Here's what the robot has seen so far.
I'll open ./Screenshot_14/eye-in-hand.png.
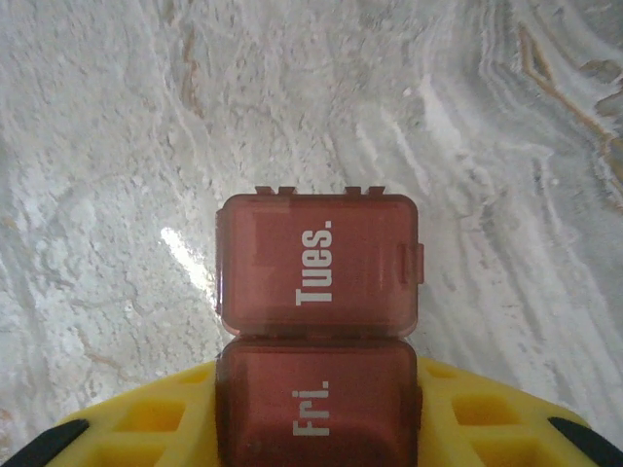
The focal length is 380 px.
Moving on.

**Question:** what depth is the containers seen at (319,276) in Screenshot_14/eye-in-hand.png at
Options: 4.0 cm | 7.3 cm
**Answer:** 7.3 cm

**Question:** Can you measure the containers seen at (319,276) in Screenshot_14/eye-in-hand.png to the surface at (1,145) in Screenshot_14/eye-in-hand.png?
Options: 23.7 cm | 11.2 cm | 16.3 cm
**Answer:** 16.3 cm

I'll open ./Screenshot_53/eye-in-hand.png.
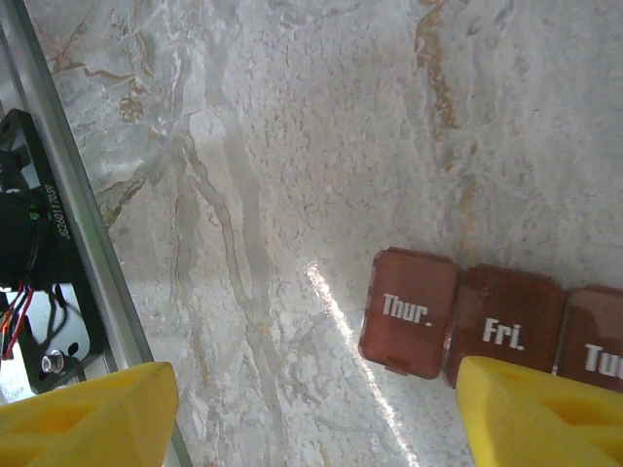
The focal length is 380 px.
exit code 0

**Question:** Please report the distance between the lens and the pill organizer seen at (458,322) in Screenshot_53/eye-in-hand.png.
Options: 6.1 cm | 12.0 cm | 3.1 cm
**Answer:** 12.0 cm

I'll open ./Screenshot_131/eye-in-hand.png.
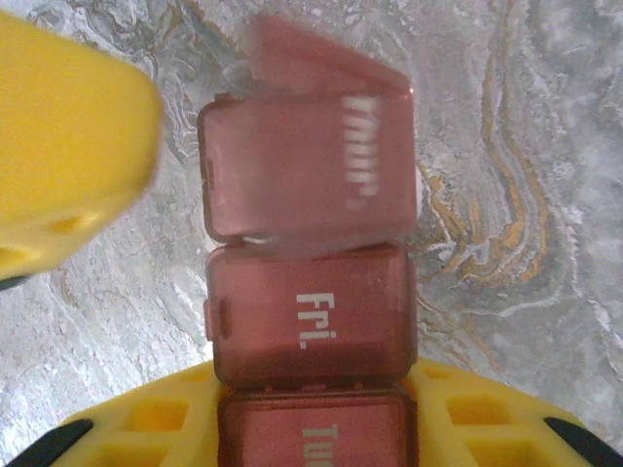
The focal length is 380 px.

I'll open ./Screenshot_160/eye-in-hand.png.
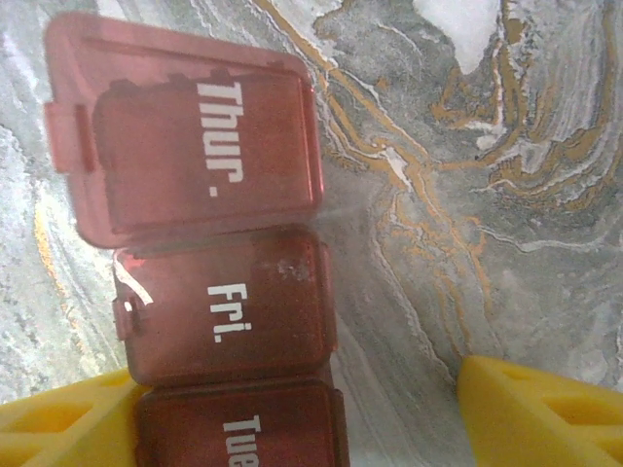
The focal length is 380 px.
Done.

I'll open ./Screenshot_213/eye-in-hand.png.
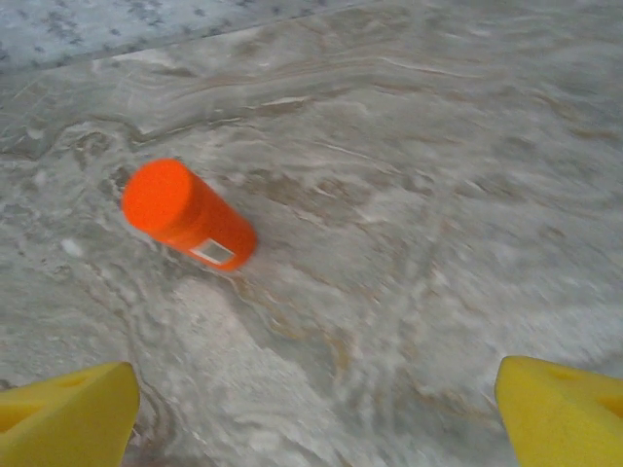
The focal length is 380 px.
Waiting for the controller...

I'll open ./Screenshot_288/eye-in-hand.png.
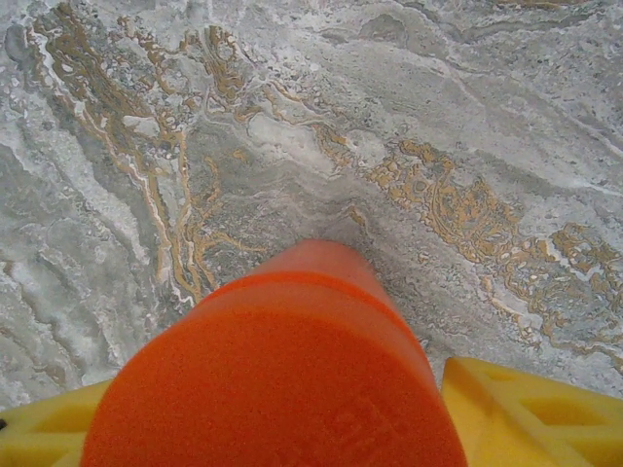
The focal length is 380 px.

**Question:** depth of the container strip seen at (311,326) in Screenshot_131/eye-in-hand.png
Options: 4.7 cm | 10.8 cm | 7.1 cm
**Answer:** 7.1 cm

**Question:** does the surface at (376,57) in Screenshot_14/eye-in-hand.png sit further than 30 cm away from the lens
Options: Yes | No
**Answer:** No

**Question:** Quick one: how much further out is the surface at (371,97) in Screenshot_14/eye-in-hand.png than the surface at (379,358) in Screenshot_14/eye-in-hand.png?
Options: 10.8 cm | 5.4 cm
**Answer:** 5.4 cm

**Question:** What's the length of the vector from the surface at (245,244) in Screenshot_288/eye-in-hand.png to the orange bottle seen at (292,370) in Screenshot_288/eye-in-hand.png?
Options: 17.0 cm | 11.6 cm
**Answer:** 11.6 cm

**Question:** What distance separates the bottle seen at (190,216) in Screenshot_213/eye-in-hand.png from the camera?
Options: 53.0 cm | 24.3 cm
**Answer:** 24.3 cm

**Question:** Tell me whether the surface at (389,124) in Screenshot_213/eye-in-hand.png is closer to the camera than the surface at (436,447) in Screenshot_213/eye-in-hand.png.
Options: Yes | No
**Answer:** No

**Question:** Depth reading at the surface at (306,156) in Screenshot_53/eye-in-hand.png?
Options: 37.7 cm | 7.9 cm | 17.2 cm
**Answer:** 17.2 cm

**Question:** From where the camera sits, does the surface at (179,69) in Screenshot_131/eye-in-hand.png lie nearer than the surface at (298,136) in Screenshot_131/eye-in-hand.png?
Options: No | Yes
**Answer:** No

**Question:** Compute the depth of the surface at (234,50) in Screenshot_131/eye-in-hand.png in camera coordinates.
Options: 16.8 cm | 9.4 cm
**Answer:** 16.8 cm

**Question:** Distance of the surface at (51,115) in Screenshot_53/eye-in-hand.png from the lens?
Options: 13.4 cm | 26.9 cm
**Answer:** 26.9 cm

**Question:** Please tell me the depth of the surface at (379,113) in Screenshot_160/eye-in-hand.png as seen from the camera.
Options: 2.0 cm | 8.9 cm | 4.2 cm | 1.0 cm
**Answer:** 8.9 cm

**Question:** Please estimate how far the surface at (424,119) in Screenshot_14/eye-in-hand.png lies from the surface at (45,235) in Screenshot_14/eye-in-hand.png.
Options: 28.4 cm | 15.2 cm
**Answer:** 15.2 cm

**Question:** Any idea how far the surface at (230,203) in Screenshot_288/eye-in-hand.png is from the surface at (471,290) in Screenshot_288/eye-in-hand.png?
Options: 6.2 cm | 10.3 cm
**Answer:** 10.3 cm

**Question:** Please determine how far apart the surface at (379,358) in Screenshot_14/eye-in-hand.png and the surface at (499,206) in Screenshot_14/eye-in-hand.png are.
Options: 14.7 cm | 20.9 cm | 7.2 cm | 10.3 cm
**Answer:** 7.2 cm

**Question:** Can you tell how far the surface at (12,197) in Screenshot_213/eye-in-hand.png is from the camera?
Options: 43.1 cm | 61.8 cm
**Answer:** 43.1 cm

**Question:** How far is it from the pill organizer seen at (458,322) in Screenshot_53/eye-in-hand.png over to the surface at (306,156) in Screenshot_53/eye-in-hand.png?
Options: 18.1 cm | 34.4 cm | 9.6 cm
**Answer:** 9.6 cm

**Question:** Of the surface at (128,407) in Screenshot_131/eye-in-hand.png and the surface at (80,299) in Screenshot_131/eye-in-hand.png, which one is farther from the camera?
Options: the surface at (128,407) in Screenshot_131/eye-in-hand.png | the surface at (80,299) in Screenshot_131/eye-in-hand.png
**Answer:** the surface at (80,299) in Screenshot_131/eye-in-hand.png

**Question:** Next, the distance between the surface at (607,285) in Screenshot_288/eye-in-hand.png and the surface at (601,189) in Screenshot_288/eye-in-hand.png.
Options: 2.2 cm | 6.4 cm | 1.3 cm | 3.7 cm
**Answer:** 3.7 cm

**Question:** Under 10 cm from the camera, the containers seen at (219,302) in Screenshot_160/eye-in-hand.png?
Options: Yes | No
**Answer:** Yes

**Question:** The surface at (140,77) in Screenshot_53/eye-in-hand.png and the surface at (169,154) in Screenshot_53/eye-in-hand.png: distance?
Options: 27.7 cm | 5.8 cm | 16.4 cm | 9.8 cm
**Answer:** 5.8 cm

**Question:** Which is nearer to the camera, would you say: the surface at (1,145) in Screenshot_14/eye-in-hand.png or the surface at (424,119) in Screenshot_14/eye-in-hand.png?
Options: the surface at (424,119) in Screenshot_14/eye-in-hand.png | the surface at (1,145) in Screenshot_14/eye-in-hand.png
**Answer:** the surface at (424,119) in Screenshot_14/eye-in-hand.png

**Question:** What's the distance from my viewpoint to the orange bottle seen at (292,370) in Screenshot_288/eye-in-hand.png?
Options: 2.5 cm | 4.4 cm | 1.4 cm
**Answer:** 4.4 cm

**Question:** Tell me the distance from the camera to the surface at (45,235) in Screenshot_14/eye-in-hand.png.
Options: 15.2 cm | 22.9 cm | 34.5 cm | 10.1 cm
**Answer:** 15.2 cm

